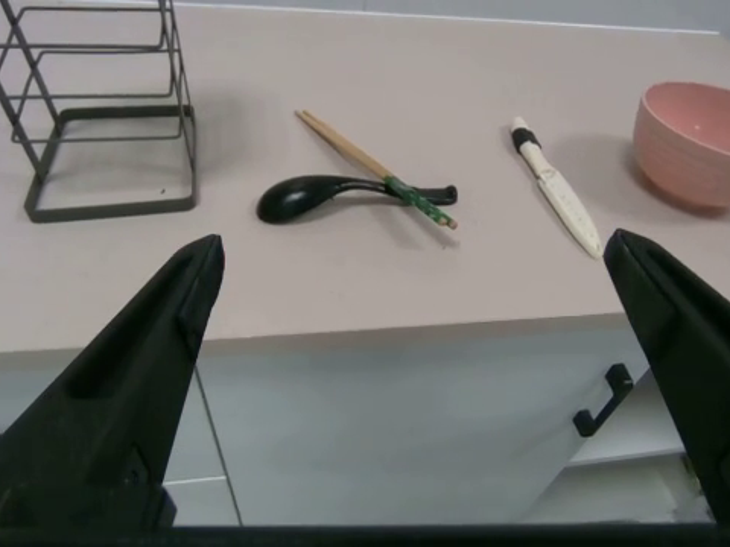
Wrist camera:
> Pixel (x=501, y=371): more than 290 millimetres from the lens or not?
yep
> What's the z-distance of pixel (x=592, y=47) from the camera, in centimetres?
73.2 centimetres
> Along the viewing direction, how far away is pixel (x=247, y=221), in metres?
0.383 metres
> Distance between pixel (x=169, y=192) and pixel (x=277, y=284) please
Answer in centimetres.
13.5 centimetres
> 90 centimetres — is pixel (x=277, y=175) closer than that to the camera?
yep
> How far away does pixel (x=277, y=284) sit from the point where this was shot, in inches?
13.3 inches
